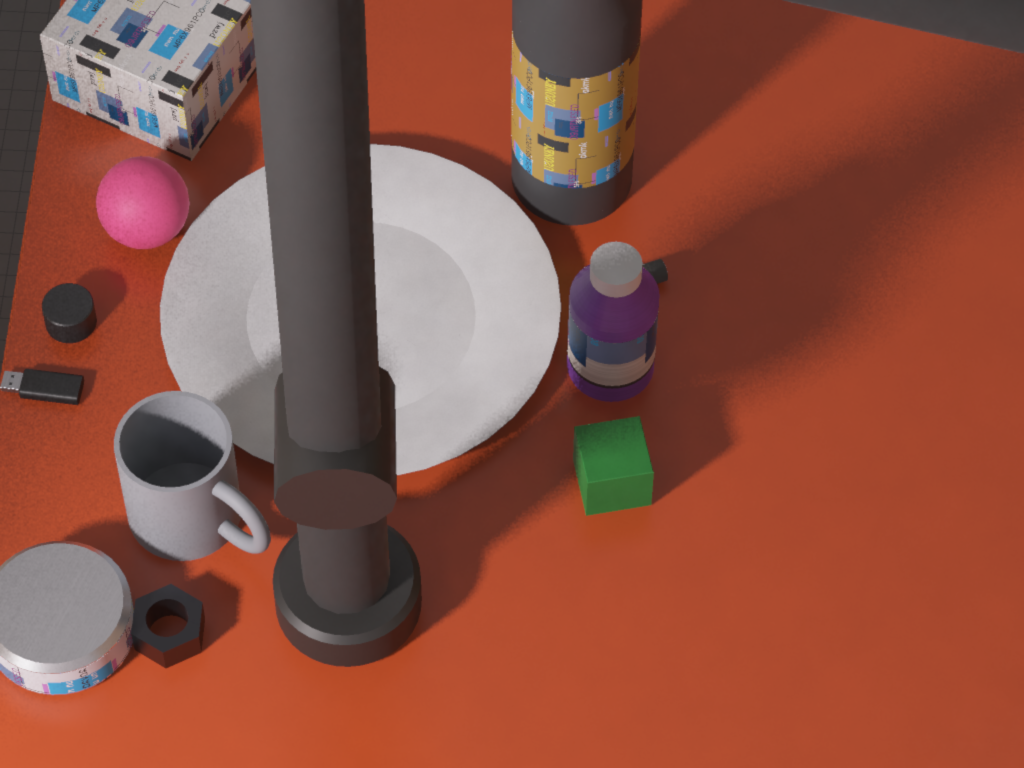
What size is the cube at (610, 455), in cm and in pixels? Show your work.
Actual span ~ 5.3 cm
Edges: (605, 421), (620, 509)
Span in the image = sqrt((620 - 605)**2 + (509 - 421)**2) = 89 px
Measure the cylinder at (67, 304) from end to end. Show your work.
Actual span ~ 3.6 cm
Edges: (63, 284), (75, 342)
Span in the image = sqrt((75 - 63)**2 + (342 - 284)**2) = 59 px
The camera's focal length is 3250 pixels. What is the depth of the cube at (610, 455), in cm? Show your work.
Depth = focal length * actual span / span in the image = 3250 * 5.3 / 89 = 193.5 cm
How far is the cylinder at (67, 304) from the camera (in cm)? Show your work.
Depth = focal length * actual span / span in the image = 3250 * 3.6 / 59 = 198.3 cm
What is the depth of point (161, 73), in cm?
199.3
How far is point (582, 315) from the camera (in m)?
1.888
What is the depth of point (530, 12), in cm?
186.2
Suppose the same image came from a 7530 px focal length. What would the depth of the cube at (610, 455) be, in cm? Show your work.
Depth = focal length * actual span / span in the image = 7530 * 5.3 / 89 = 448.4 cm
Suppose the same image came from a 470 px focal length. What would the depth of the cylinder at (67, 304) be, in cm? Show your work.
Depth = focal length * actual span / span in the image = 470 * 3.6 / 59 = 28.7 cm
